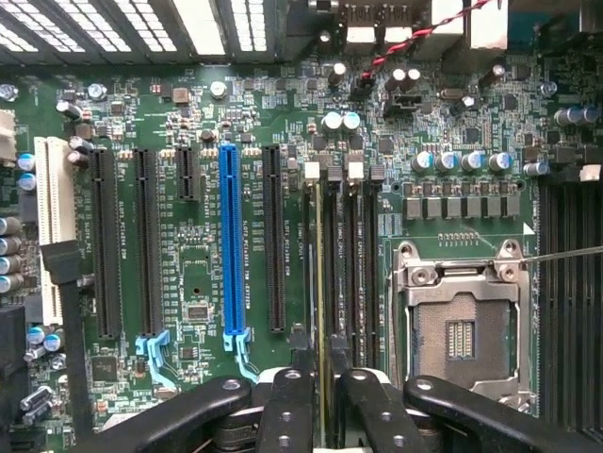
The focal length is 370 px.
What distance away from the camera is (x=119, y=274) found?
0.591 ft

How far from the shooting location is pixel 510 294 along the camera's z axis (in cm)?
18.7

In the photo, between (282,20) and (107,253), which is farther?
(107,253)

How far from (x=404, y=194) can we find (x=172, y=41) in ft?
0.425

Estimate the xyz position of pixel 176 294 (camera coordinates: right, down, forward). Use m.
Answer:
(-0.061, 0.032, 0.184)

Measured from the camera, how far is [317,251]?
181mm

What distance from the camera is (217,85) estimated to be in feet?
0.595

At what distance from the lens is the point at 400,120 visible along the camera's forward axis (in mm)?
188

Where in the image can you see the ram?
[319, 273]

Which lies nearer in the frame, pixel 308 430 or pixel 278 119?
pixel 308 430

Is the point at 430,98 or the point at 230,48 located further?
the point at 430,98

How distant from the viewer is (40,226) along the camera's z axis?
0.165 metres

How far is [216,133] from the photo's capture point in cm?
18.3

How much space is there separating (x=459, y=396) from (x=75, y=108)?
0.197 metres

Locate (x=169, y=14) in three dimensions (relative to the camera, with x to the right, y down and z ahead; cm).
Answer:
(-5.0, -8.2, 14.0)

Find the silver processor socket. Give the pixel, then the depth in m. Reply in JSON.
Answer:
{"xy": [460, 327], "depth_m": 0.191}

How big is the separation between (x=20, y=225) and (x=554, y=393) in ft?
0.937

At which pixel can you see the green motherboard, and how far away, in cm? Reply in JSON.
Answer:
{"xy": [198, 273], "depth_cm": 18.5}

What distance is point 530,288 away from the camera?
194 millimetres

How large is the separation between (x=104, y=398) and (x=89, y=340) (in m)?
0.030
